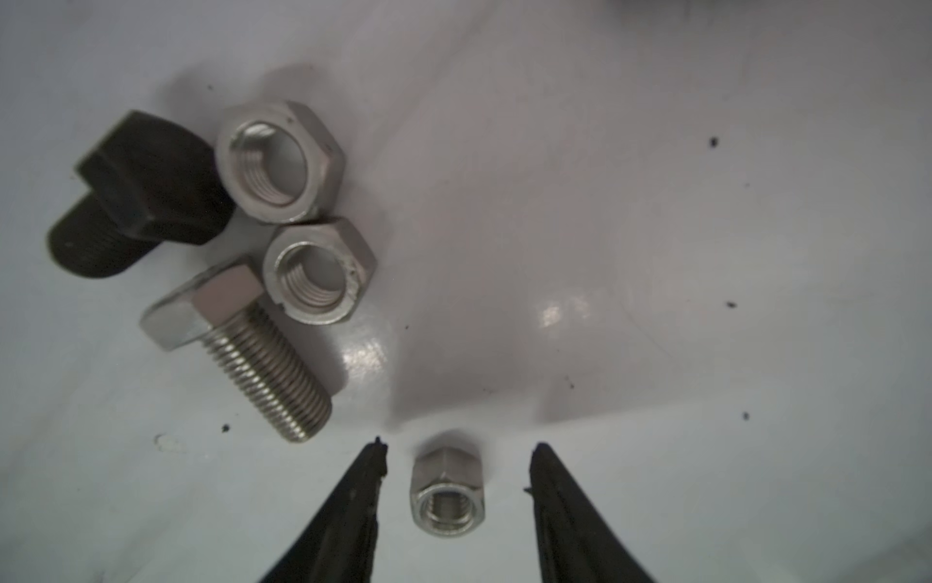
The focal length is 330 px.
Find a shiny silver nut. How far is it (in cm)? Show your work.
Position in the image: (448, 492)
Opposite edges: (410, 494), (483, 489)
Size in pixels = √((483 - 410)² + (494 - 489)²) = 73 px
Actual size ≈ 2.3 cm
Distance from the camera = focal length × actual size / size in pixels = 330 × 2.3 / 73 = 10.4 cm
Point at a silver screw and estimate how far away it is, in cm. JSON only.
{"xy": [211, 310], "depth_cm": 7.1}
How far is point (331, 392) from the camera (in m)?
0.103
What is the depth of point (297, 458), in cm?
11.2
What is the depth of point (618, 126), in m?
0.078
